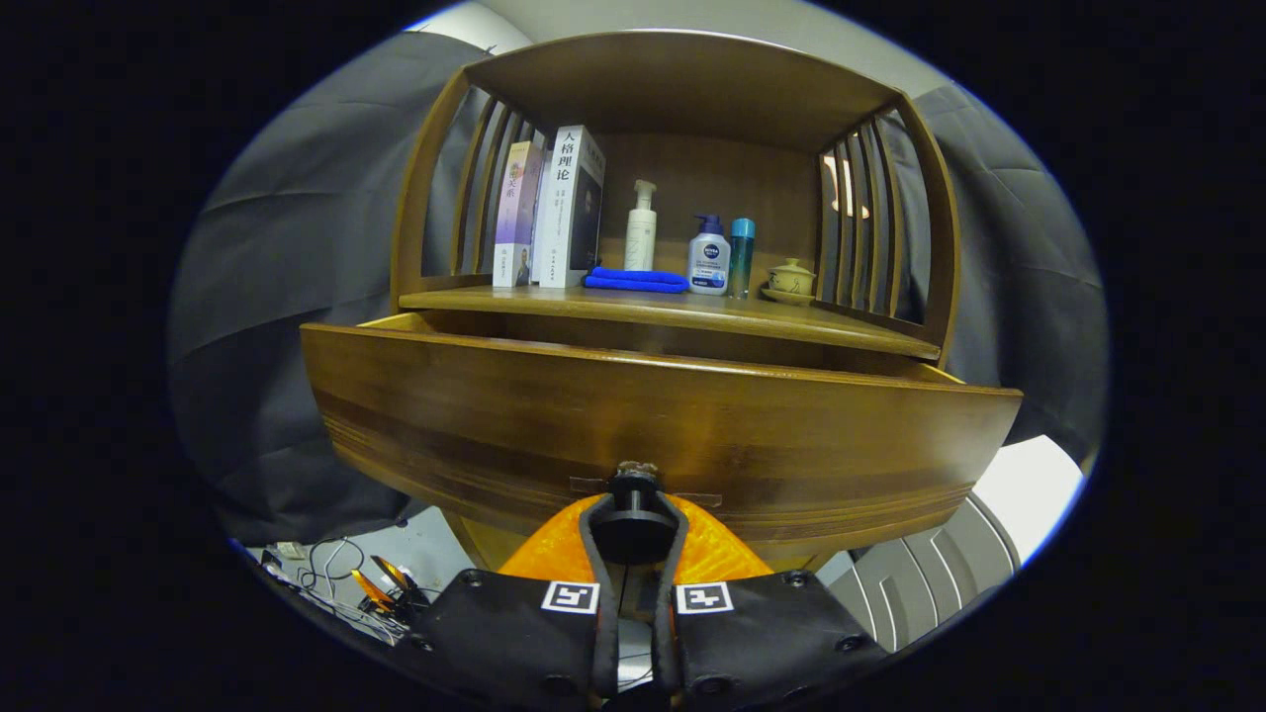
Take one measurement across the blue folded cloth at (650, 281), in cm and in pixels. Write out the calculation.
Physical size: about 13.8 cm
Endpoints: (586, 276), (688, 284)
Size in the image = sqrt((688 - 586)^2 + (284 - 276)^2) = 102 px
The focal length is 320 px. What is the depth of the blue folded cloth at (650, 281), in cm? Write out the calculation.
Depth = focal length * physical size / size in the image = 320 * 13.8 / 102 = 43.3 cm
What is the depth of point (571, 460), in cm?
15.4
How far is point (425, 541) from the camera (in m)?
0.690
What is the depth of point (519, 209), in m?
0.352
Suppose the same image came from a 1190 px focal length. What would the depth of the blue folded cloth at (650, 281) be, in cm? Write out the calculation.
Depth = focal length * physical size / size in the image = 1190 * 13.8 / 102 = 161.0 cm
